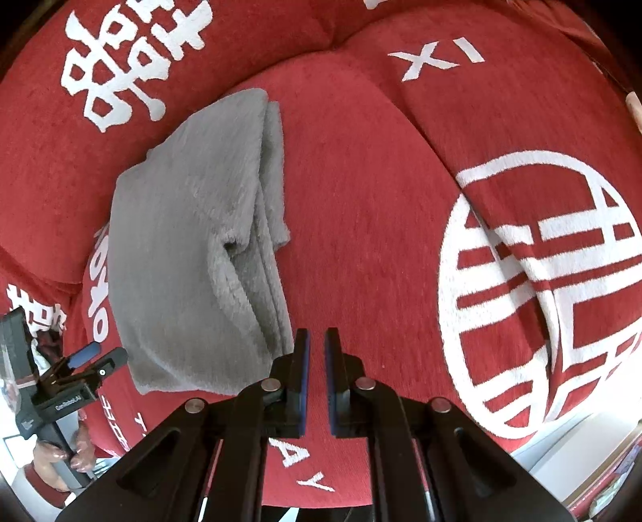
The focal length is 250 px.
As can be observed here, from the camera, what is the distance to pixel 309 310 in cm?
16.5

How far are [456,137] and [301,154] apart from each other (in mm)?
129

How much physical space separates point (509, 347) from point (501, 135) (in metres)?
0.17

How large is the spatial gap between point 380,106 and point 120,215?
28.0cm

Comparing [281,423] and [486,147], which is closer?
[281,423]

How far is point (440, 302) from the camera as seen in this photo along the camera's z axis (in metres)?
0.14

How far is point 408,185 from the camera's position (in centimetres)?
15.7

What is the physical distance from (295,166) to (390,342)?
0.486ft

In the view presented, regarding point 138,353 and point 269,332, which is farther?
point 138,353

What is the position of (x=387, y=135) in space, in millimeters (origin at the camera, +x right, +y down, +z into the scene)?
(56, -110, 167)

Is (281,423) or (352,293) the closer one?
(281,423)

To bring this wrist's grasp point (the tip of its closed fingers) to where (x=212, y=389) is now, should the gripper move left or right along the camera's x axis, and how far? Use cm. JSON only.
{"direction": "left", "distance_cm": 6.9}

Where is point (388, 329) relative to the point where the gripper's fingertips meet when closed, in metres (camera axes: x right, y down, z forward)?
(0.045, -0.003, 0.019)

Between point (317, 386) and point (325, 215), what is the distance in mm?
120

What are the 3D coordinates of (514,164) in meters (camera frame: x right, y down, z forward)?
(0.152, -0.085, 0.128)

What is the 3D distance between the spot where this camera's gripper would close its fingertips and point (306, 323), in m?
0.04

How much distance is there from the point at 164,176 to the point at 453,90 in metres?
0.27

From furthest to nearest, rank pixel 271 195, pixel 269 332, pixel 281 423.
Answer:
pixel 271 195, pixel 269 332, pixel 281 423

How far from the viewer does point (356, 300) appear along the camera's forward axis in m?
0.16

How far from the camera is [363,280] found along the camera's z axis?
157 mm

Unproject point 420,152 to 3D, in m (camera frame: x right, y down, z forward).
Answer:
(0.080, -0.093, 0.159)

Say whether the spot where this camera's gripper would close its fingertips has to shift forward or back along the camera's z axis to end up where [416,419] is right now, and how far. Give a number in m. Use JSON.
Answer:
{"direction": "back", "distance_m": 0.064}

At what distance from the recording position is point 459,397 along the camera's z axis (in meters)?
0.13

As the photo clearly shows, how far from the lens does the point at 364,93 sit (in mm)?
186

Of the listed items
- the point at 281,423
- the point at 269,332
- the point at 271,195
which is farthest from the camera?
the point at 271,195

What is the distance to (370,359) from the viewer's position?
149mm

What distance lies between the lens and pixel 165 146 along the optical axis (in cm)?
19.4
